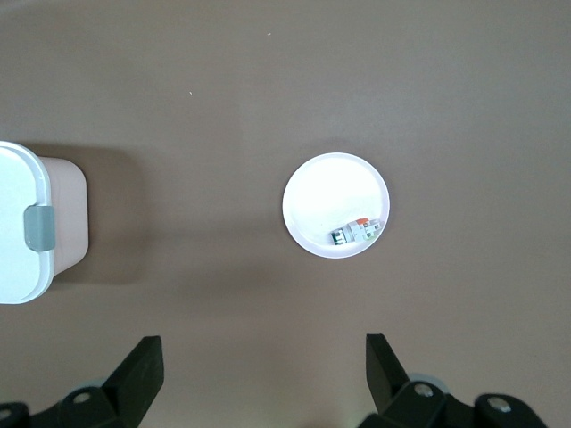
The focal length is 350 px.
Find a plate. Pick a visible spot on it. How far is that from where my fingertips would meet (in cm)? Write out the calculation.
Where the fingertips would meet: pixel (264, 341), depth ≈ 16.4 cm
Plate: pixel (335, 189), depth ≈ 60.9 cm
Ahead = object depth − fingertip depth = 60.9 − 16.4 = 44.5 cm
Right of the fingertips ≈ 9.6 cm
Down from the fingertips ≈ -10.5 cm
Total distance = √(ahead² + right² + down²) = √(44.5² + 9.6² + (-10.5)²) = 46.7 cm
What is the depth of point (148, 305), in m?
0.660
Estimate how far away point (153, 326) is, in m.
0.665
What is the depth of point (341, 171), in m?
0.603
